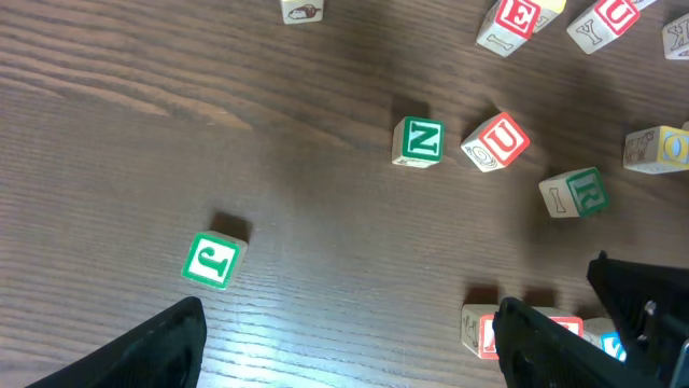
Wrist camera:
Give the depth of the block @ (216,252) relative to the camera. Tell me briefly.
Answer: From the lens, the block @ (216,252) is about 0.223 m away.
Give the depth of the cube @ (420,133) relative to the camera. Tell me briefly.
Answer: From the lens, the cube @ (420,133) is about 0.244 m away.
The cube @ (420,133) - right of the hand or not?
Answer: yes
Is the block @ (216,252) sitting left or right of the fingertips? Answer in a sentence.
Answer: To line up with the block @ (216,252), the gripper must shift left.
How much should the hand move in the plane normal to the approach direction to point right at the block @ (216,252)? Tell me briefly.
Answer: Move the gripper 0.082 m left and 0.059 m down.
